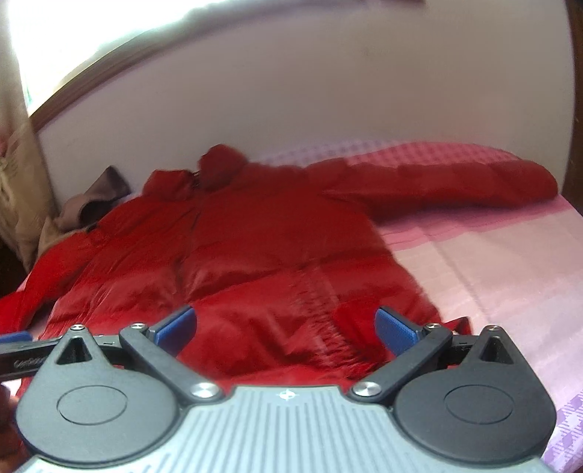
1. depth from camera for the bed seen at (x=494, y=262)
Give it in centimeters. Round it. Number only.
26
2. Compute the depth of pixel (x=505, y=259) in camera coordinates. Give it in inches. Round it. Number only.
10
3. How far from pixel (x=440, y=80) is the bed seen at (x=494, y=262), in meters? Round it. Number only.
0.47
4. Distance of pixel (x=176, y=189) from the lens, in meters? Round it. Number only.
0.52
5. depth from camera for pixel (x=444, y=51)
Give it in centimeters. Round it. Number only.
46
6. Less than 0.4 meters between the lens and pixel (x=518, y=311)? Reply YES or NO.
YES
